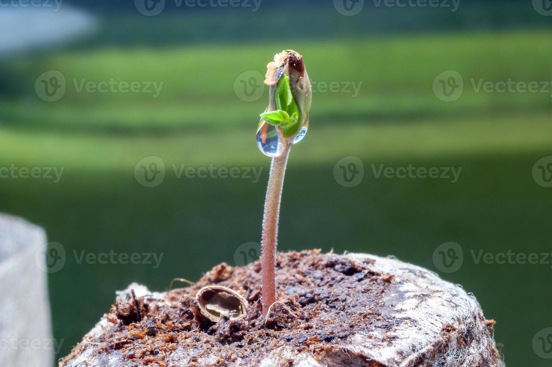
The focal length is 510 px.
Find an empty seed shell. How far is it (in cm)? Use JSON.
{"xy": [221, 303], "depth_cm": 5.2}
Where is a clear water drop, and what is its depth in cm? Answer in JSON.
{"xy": [268, 140], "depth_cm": 4.7}
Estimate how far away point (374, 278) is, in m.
0.054
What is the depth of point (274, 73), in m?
0.043
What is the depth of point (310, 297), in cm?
5.1
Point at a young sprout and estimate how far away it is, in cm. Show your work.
Pixel: (279, 147)
Opposite edges: (263, 313), (290, 49)
Size in pixels = sqrt((290 - 263)^2 + (313 - 49)^2) = 265 px
Actual size ≈ 2.2 cm
Distance = focal length * actual size / size in pixels = 510 * 2.2 / 265 = 4.2 cm
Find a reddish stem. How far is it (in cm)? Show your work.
Pixel: (272, 228)
Opposite edges: (264, 314), (285, 143)
Size in pixels = sqrt((285 - 264)^2 + (314 - 143)^2) = 172 px
Actual size ≈ 1.6 cm
Distance = focal length * actual size / size in pixels = 510 * 1.6 / 172 = 4.7 cm
